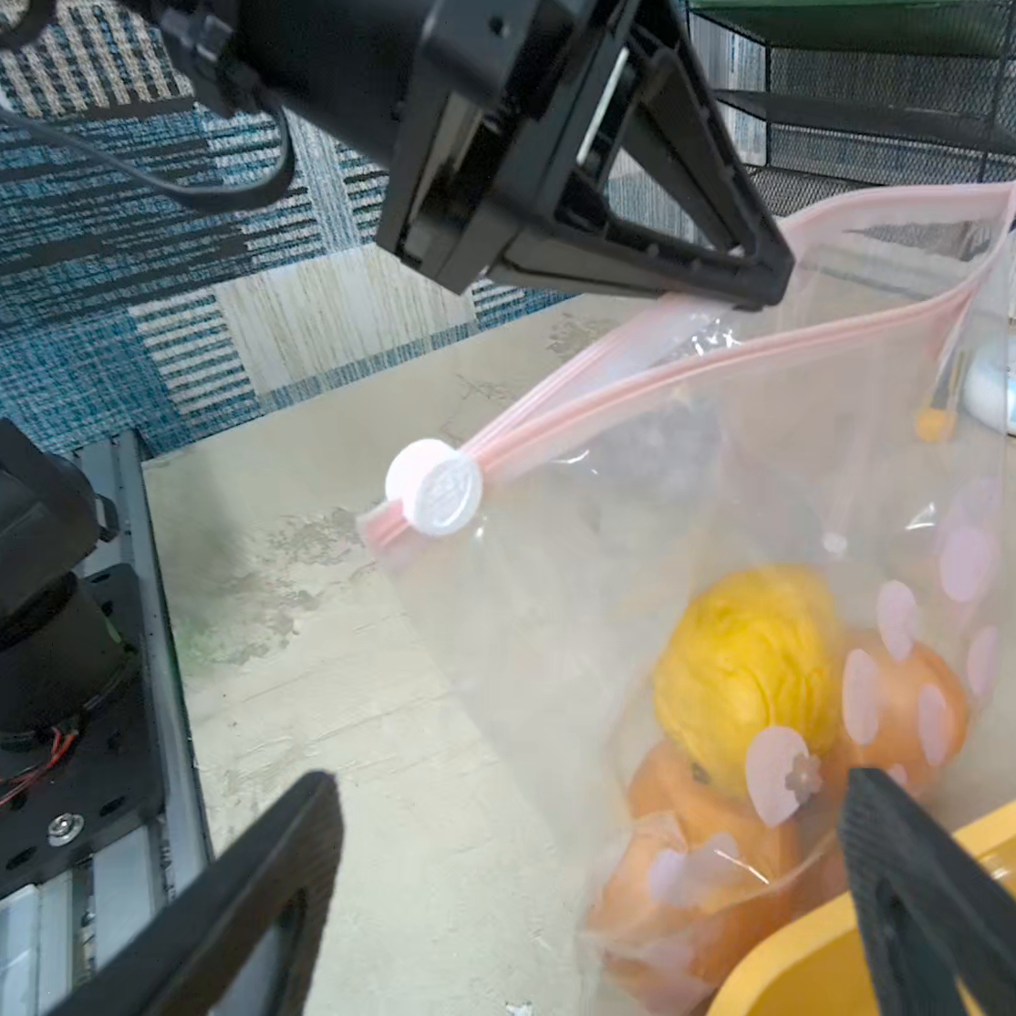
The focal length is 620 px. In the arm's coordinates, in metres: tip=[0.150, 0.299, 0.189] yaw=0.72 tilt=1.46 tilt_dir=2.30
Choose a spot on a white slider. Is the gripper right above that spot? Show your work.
White slider: pixel (433, 487)
Spot straight below the gripper: below the picture
Offset right in the picture ≈ -0.032 m
Offset up in the picture ≈ 0.053 m
Picture right, in the arm's axes = (cos(yaw), sin(yaw)) = (cos(0.72), sin(0.72)) = (0.752, 0.659)
Picture up, in the arm's axes = (-sin(yaw), cos(yaw)) = (-0.659, 0.752)
Move = offset right × picture right + offset up × picture up = -0.032 × (0.752, 0.659) + 0.053 × (-0.659, 0.752) = (-0.059, 0.019) m
Target = tip + move = (0.150, 0.299) + (-0.059, 0.019) = (0.091, 0.318) m
Distance to move = √((-0.059)² + 0.019²) = 0.062 m
Lined up (within 0.02 m)? 0.062 ≥ 0.02, so no
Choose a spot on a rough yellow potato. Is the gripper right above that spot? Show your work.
Rough yellow potato: pixel (748, 670)
Spot straight below the gripper: below the picture
Offset right in the picture ≈ 0.043 m
Offset up in the picture ≈ 0.079 m
Picture right, in the arm's axes = (cos(yaw), sin(yaw)) = (cos(0.72), sin(0.72)) = (0.752, 0.659)
Picture up, in the arm's axes = (-sin(yaw), cos(yaw)) = (-0.659, 0.752)
Move = offset right × picture right + offset up × picture up = 0.043 × (0.752, 0.659) + 0.079 × (-0.659, 0.752) = (-0.020, 0.088) m
Target = tip + move = (0.150, 0.299) + (-0.020, 0.088) = (0.130, 0.387) m
Distance to move = √((-0.020)² + 0.088²) = 0.090 m
Lined up (within 0.02 m)? 0.090 ≥ 0.02, so no
